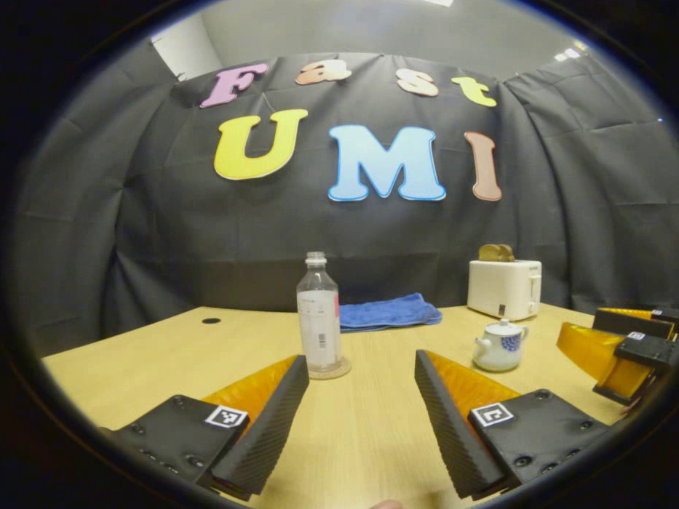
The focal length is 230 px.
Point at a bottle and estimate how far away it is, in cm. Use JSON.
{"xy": [319, 318], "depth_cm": 33.9}
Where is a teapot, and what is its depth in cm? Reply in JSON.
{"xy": [500, 345], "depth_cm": 27.6}
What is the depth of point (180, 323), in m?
0.530
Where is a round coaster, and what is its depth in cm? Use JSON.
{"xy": [330, 374], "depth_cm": 33.3}
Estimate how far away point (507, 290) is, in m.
0.518
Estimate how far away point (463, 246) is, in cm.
75.7
